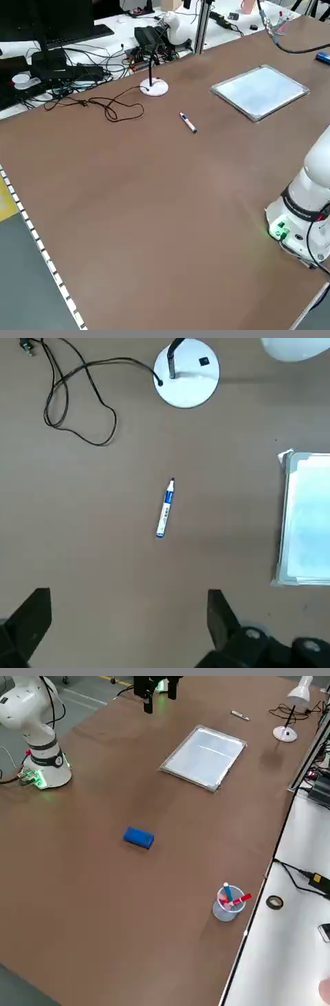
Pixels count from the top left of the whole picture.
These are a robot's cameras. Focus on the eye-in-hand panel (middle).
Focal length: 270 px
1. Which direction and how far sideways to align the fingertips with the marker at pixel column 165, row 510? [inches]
right by 1.8 in
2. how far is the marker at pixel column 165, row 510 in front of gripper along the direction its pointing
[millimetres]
441 mm
